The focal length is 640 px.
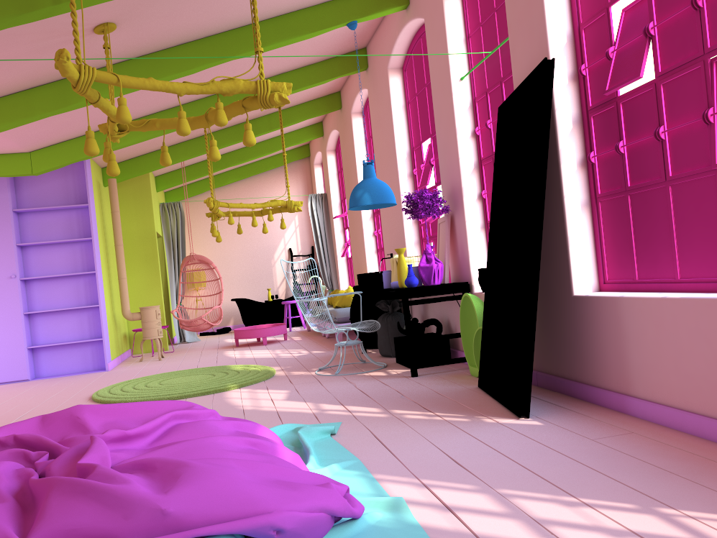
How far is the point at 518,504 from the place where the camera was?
2571mm

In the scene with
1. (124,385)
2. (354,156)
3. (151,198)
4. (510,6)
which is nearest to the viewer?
(510,6)

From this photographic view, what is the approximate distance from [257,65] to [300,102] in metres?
2.74

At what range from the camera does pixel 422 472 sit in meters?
3.10

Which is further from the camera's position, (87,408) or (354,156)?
(354,156)

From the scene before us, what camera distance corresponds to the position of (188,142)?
10375mm

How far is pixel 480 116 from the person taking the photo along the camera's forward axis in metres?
5.98

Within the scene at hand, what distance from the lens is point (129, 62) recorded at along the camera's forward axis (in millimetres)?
6333

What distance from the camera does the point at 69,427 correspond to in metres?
2.99

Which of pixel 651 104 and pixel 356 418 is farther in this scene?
pixel 356 418

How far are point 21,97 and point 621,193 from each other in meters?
5.44

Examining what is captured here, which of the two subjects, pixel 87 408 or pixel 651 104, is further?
pixel 651 104

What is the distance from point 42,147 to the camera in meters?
8.02

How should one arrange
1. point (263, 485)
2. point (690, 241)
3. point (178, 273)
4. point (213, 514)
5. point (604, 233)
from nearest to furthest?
point (213, 514) < point (263, 485) < point (690, 241) < point (604, 233) < point (178, 273)

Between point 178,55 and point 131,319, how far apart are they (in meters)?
4.66

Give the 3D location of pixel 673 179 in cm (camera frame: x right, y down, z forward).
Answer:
(175, -50, 355)

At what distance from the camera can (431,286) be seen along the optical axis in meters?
5.91

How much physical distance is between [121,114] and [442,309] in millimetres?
3936

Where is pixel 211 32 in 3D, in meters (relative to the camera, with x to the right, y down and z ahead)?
(-1.48, -2.37, 6.44)

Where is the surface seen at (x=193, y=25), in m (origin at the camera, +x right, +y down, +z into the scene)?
(-1.57, -2.32, 6.12)

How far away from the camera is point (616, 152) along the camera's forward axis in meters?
3.98

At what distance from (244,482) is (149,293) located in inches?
376

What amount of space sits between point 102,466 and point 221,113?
314 cm
